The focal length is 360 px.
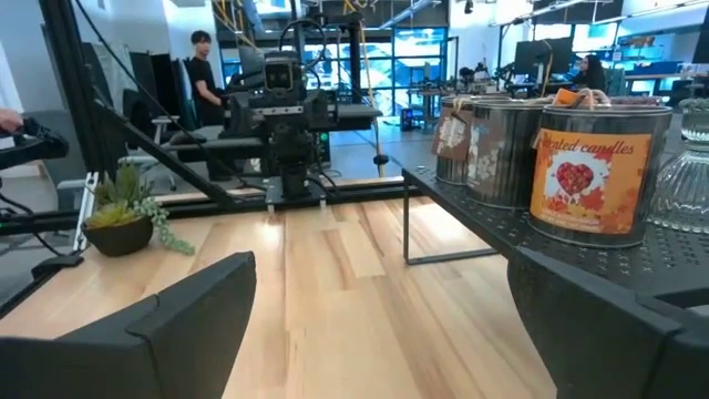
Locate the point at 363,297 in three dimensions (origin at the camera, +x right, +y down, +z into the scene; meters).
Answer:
(0.015, 0.117, 0.437)

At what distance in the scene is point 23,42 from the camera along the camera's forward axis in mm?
2922

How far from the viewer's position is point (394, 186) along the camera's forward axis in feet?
2.782

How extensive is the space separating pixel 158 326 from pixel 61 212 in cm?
85.4

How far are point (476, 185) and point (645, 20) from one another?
18.524ft

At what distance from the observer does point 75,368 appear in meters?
0.044

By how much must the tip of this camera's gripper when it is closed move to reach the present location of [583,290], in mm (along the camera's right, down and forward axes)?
(40, 1, -32)

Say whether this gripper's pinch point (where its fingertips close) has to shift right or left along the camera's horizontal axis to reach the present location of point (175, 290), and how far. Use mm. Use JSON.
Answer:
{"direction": "left", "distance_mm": 48}

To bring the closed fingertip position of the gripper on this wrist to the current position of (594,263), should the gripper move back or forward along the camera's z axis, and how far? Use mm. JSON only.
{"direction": "forward", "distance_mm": 116}

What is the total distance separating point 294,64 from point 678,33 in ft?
18.165

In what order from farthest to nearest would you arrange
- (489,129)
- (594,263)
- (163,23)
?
(163,23), (489,129), (594,263)

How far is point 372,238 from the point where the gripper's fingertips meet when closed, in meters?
0.490

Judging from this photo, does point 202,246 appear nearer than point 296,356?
No

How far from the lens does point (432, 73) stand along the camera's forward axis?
183.99 inches

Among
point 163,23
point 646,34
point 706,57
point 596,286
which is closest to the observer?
point 596,286

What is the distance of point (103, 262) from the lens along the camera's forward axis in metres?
0.553

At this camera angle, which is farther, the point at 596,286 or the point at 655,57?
the point at 655,57

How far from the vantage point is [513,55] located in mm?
4590

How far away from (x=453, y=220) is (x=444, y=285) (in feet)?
0.753

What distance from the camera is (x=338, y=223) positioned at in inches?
26.22

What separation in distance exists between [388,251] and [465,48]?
4.758 metres

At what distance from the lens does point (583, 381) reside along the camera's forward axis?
0.256ft

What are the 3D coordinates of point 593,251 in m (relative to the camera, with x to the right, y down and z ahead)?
(0.162, 0.033, 0.240)

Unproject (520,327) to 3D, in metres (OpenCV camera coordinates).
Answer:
(0.176, 0.132, 0.373)

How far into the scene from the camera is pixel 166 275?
505mm

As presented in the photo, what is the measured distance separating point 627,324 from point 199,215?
0.757 metres

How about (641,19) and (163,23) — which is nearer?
(163,23)
